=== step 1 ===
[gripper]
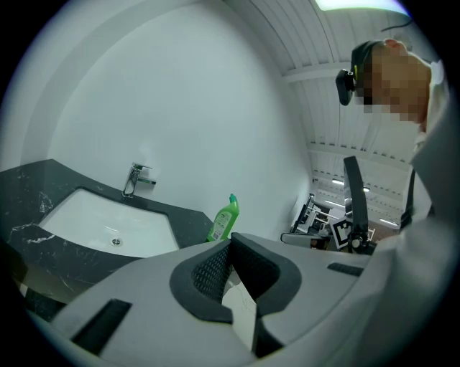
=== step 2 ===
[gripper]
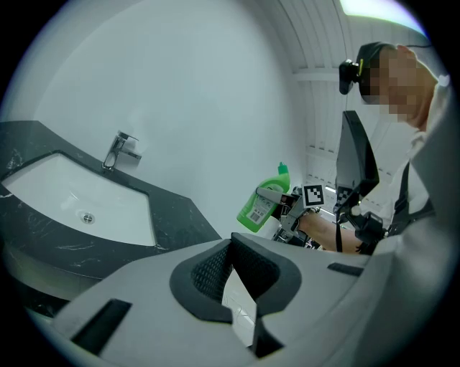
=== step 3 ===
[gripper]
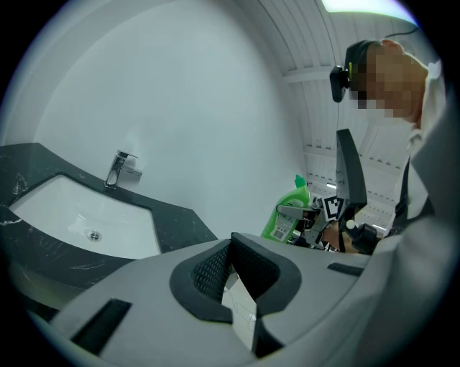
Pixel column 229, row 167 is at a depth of 89.9 cm.
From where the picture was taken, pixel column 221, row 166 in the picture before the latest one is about 83.6 cm away.
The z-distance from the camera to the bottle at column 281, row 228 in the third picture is 29.4 cm.
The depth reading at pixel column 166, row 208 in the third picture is 53.9 cm.
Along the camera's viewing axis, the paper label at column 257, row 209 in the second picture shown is 31.5 cm out.
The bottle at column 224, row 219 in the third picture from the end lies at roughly 45.5 cm from the camera.
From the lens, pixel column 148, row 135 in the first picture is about 46.5 cm away.
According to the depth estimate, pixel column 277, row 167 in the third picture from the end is 147.7 cm from the camera.
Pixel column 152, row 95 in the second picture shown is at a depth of 36.9 cm.
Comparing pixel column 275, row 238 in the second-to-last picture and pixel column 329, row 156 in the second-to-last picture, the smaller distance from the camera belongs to pixel column 329, row 156 in the second-to-last picture.
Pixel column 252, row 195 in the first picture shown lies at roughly 123.1 cm from the camera.
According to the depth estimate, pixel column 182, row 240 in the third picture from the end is 37.7 cm from the camera.
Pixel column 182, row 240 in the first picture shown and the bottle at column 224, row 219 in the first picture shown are 19.4 cm apart.
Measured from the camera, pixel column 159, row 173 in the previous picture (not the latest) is 55.0 cm away.
